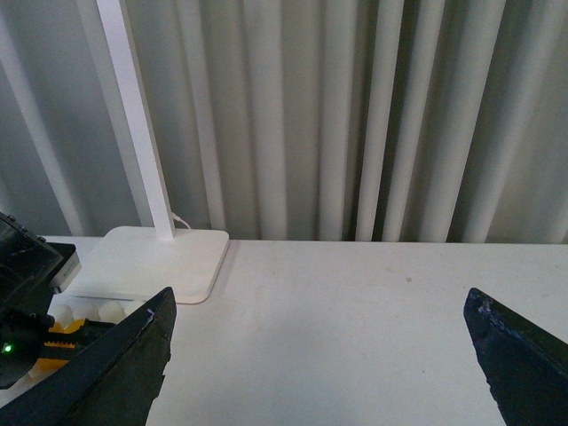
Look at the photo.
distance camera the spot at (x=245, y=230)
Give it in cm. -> roughly 68.5cm
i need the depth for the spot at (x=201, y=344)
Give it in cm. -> roughly 42.1cm
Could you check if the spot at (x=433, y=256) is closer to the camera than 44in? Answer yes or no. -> yes
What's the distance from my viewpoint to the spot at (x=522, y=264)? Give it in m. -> roughly 0.543m
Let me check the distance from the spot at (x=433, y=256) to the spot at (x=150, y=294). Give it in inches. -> roughly 17.0in
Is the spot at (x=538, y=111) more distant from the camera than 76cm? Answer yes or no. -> no
